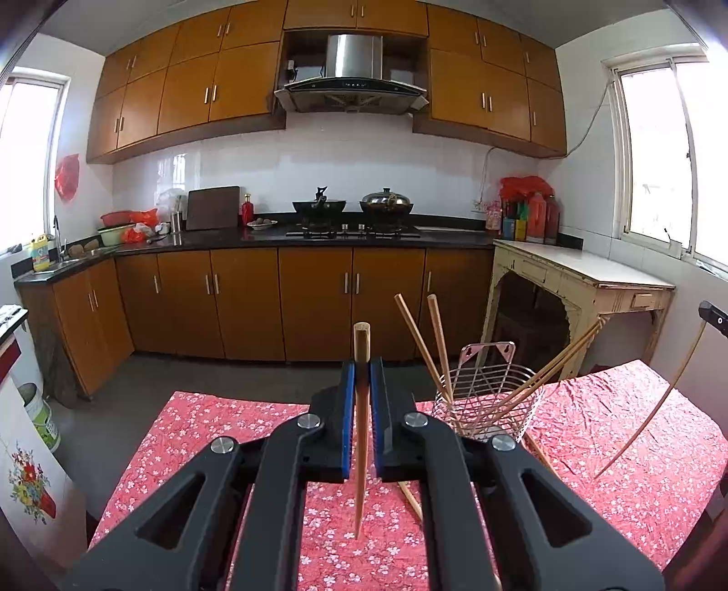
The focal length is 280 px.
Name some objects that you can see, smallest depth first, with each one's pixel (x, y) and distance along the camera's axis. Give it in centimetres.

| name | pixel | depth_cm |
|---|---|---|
| range hood | [352, 81] | 115.5 |
| red plastic bag | [129, 235] | 139.7 |
| black wok | [321, 207] | 141.6 |
| black wok | [385, 206] | 147.8 |
| black gas stove | [319, 230] | 149.4 |
| red plastic bag | [149, 218] | 154.4 |
| brown cutting board | [217, 207] | 164.7 |
| red sauce bottle | [247, 212] | 167.0 |
| red plastic bag | [512, 188] | 171.1 |

